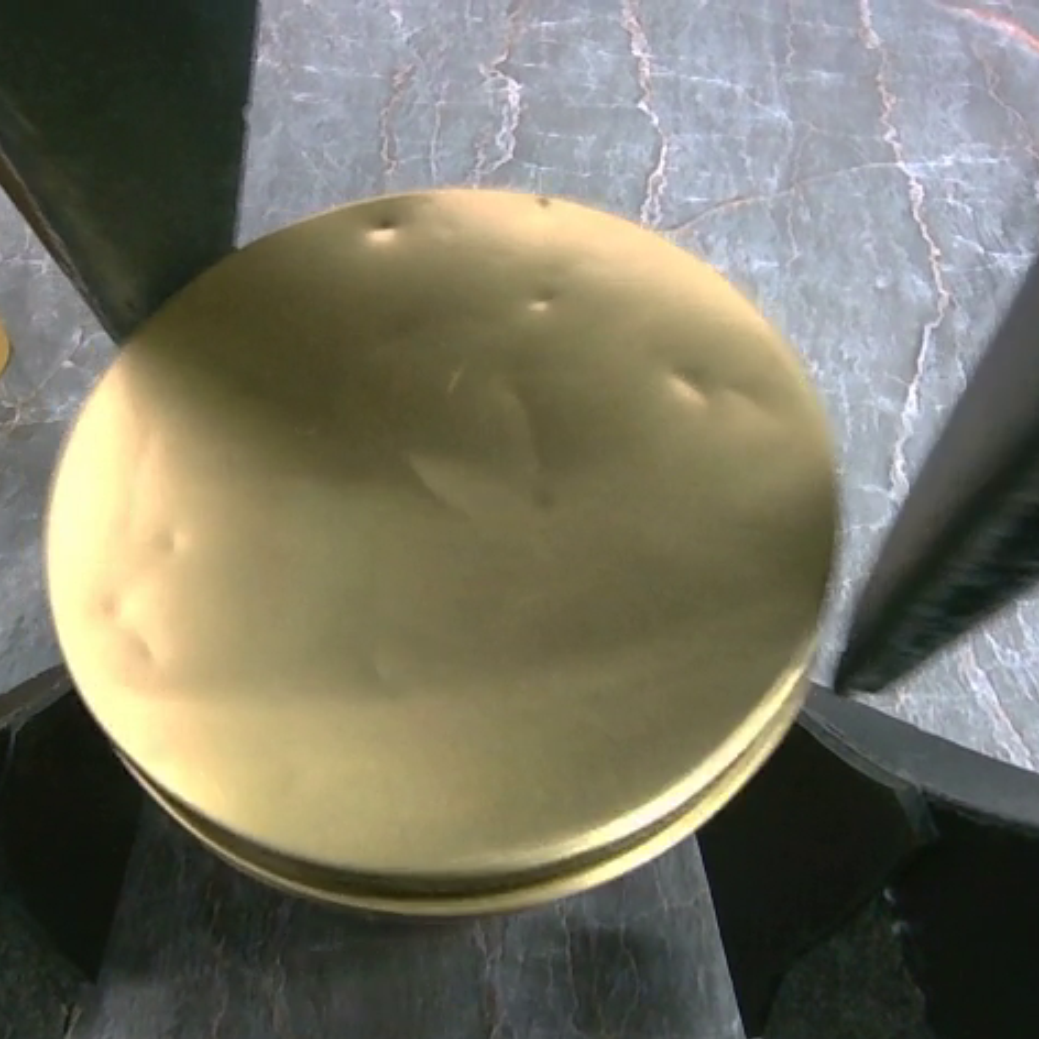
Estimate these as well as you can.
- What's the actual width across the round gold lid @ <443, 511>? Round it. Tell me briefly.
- Roughly 8 centimetres.
